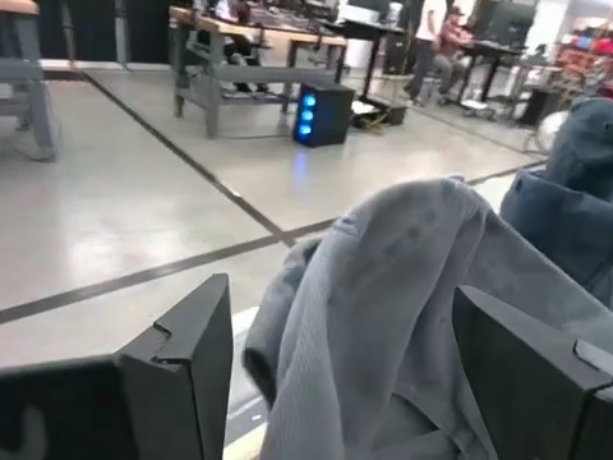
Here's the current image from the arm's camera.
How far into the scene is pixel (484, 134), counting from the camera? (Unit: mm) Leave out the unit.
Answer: 4596
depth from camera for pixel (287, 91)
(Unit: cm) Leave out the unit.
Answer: 350.3
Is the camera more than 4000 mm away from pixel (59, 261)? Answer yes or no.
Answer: no
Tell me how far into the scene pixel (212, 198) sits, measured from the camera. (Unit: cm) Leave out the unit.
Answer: 237.0
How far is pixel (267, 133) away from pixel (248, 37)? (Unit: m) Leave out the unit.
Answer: 0.730
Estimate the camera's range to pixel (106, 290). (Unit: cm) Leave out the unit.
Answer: 162.3
